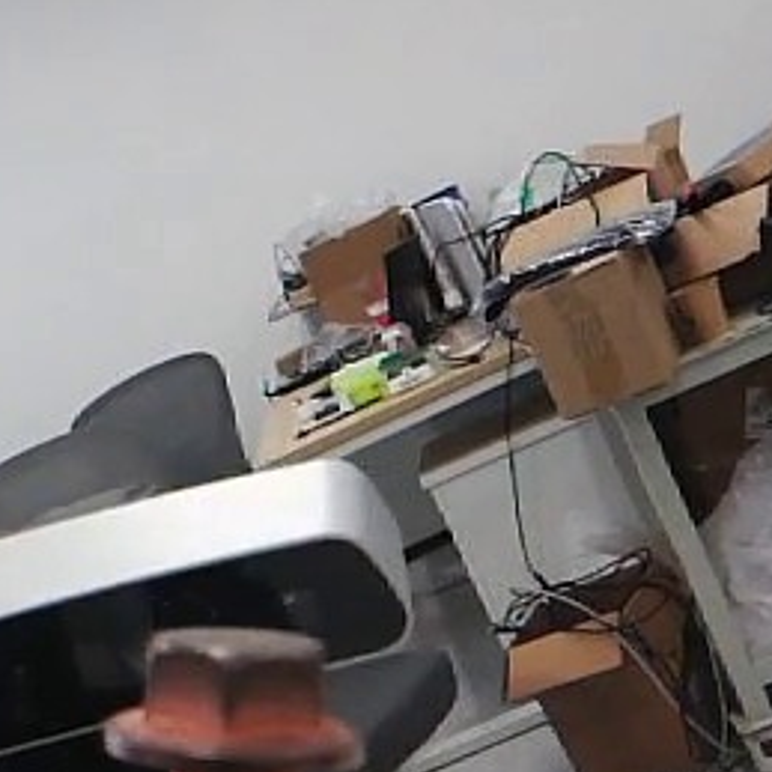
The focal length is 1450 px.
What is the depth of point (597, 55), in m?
3.428
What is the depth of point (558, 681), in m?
2.248
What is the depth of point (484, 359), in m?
2.502
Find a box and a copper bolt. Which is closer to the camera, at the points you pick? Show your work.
Box: pixel (600, 332), depth ≈ 199.5 cm
Copper bolt: pixel (233, 719), depth ≈ 10.2 cm
Comparison: 10.2 < 199.5
Closer: copper bolt
